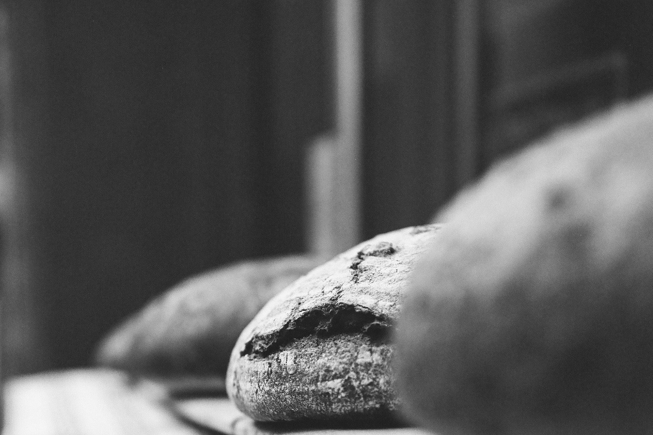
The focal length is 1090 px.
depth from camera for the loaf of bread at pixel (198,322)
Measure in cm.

92 centimeters

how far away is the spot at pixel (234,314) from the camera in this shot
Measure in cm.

90 centimeters

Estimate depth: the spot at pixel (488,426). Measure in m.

0.54 meters

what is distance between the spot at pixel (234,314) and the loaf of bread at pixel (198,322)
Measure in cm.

4 centimeters

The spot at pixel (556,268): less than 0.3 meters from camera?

No

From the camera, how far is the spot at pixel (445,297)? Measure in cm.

55 centimeters

